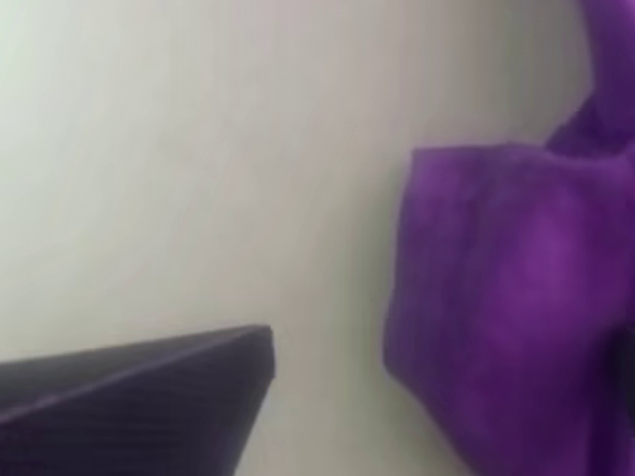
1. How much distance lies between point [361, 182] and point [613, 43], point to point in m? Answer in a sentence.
A straight line from point [361, 182] to point [613, 43] would be 0.060 m long.
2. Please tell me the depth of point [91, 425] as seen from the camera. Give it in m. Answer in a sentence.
As far as I can tell, point [91, 425] is 0.066 m from the camera.
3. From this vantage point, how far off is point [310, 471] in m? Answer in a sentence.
From where the picture was taken, point [310, 471] is about 0.137 m away.
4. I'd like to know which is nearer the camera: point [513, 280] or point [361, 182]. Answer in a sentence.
The nearer to the camera, of point [513, 280] and point [361, 182], is point [513, 280].
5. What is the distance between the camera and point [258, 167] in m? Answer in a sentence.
In camera coordinates, point [258, 167] has a depth of 0.144 m.
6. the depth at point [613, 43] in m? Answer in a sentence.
The estimated depth of point [613, 43] from the camera is 0.107 m.
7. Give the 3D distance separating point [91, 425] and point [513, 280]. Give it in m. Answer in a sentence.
The actual distance between point [91, 425] and point [513, 280] is close to 0.071 m.
